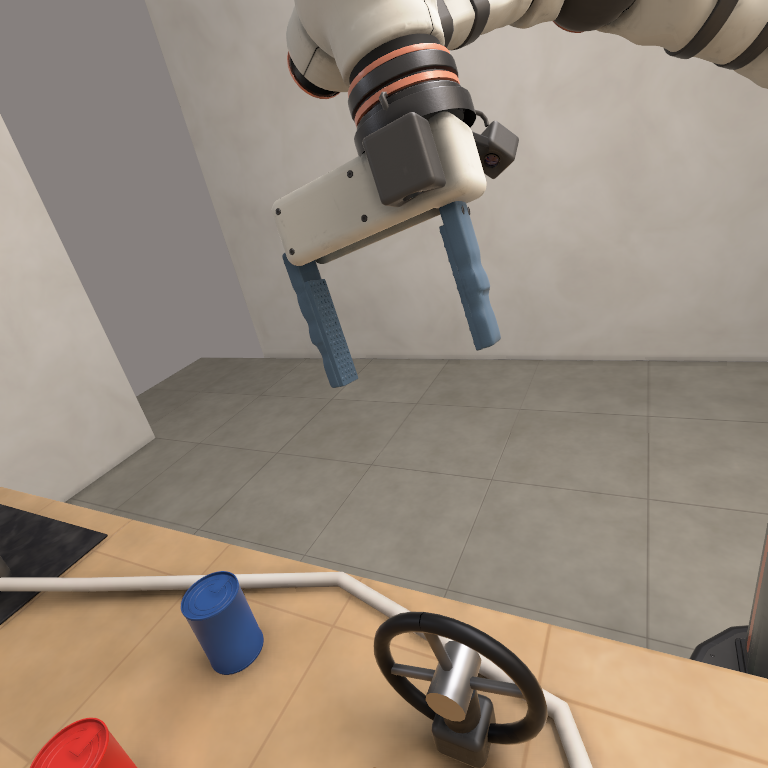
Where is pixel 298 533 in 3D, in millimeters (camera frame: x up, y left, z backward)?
(-633, 362, -2055)

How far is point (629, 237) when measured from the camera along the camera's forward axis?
2.51 m

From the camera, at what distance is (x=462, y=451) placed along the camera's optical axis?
234.4 cm

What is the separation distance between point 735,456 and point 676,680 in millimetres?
1845

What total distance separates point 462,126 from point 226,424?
3.06 metres

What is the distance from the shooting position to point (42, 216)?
2.51 m

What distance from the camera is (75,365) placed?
105.50 inches

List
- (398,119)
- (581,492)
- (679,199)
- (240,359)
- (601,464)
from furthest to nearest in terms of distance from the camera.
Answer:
(240,359), (679,199), (601,464), (581,492), (398,119)

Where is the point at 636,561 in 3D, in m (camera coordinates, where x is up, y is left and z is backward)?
(-0.586, -0.834, -1.604)

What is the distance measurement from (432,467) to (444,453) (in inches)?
4.63

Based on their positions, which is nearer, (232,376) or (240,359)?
(232,376)

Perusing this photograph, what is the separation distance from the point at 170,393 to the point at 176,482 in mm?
1383

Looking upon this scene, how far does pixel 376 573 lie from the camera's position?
5.831 feet

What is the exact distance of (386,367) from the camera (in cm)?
341.3

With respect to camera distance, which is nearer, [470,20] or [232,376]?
[470,20]

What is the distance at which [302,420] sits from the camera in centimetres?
295.6

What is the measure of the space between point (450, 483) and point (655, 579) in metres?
0.85

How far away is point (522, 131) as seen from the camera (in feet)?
8.17

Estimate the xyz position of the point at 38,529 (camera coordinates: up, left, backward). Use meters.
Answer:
(-0.278, 0.661, -0.929)

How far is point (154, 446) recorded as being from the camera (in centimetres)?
303.9

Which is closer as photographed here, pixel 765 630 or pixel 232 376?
pixel 765 630

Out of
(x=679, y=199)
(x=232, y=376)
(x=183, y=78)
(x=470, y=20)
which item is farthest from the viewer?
(x=232, y=376)

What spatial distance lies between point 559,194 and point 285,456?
6.608 feet
